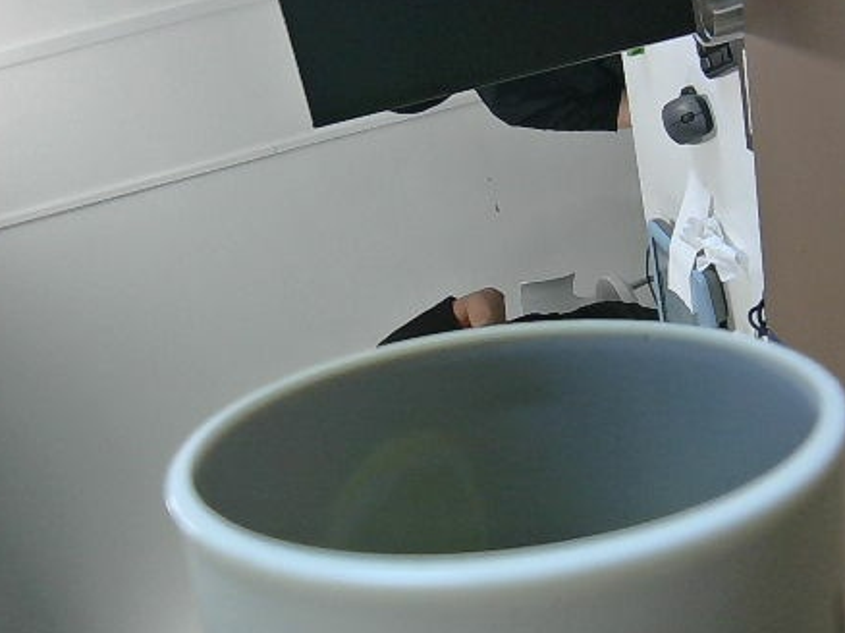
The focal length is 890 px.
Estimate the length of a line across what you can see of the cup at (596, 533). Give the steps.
Physical span ≈ 8.4 cm
Edges: (184, 533), (842, 533)
Apparent span = 842 - 184 = 658 px
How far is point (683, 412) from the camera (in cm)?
14.5
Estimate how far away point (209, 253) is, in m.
2.71
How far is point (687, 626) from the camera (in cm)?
8.9
